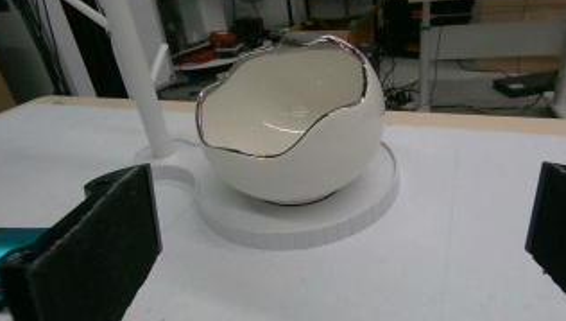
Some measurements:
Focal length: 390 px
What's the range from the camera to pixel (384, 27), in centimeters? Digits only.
267
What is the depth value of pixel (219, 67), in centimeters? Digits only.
301
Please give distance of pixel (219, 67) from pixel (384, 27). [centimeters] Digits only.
125
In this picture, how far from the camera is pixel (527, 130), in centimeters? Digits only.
37
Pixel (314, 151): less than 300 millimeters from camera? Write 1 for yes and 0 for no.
1
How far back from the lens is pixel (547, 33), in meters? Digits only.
1.64
